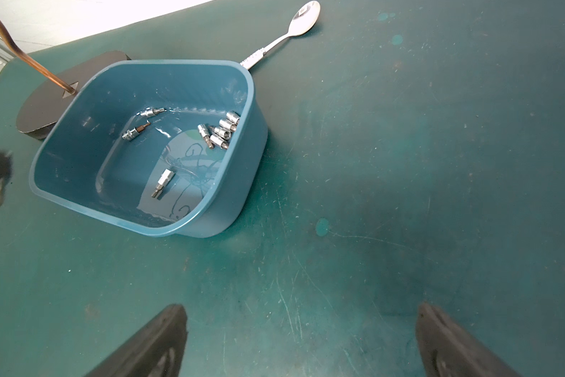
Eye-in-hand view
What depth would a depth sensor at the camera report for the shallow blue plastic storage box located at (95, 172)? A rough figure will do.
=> ~304 millimetres
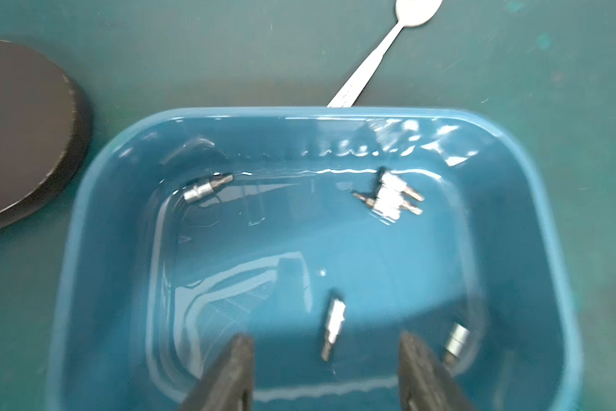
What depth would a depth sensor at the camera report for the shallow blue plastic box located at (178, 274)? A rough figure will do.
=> ~192 millimetres
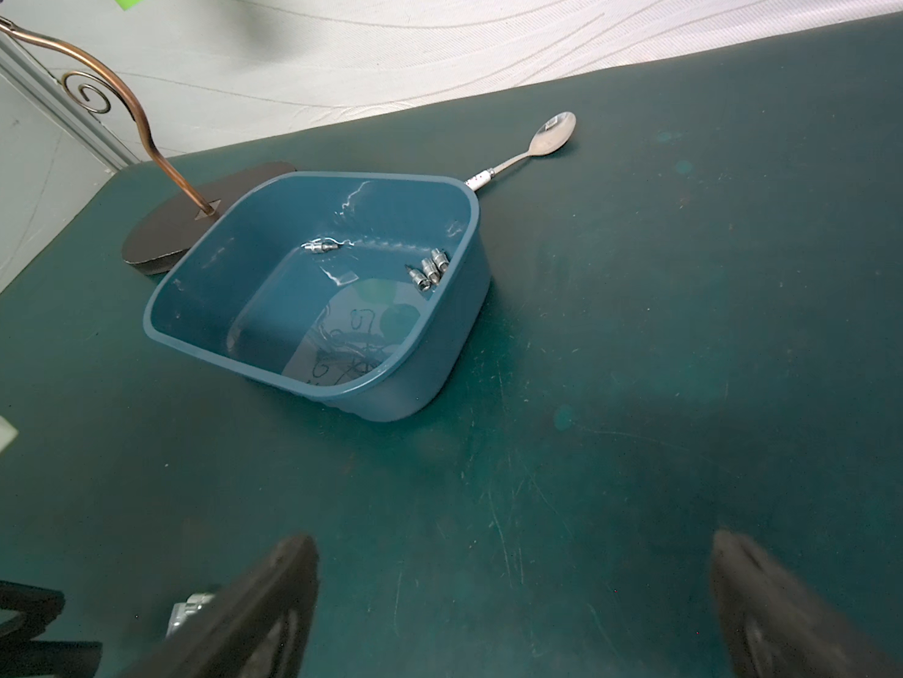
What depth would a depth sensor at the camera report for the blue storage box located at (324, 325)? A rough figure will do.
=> ~340 millimetres
